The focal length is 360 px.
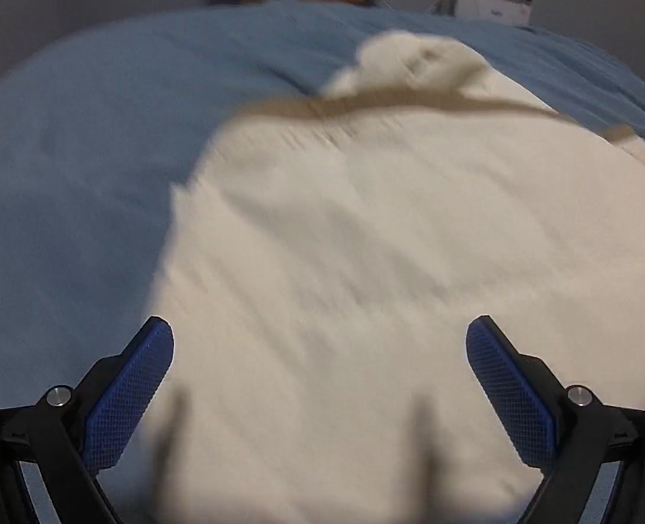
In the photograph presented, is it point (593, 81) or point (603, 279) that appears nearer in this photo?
point (603, 279)

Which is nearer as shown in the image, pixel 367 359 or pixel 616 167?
pixel 367 359

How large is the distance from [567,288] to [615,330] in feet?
0.154

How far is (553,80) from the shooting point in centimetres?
48.1

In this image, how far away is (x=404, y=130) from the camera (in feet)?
0.752

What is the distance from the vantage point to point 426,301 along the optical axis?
0.180 metres

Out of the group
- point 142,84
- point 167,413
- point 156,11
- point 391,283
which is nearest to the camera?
point 167,413

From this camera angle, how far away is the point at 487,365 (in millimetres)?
98

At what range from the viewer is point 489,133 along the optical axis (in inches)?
8.78

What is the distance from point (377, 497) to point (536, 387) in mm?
99

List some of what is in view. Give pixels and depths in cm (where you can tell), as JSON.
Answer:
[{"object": "cream padded jacket", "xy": [414, 282], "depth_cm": 18.5}, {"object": "blue blanket", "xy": [27, 200]}]

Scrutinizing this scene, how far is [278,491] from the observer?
0.426 feet

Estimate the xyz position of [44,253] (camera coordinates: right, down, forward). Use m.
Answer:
(-0.197, 0.000, 0.199)

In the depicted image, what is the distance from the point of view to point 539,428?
0.213ft

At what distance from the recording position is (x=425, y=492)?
0.434 feet

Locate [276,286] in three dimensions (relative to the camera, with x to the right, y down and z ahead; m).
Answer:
(-0.025, 0.013, 0.195)

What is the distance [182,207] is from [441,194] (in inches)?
6.68

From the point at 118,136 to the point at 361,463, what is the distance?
0.405 m
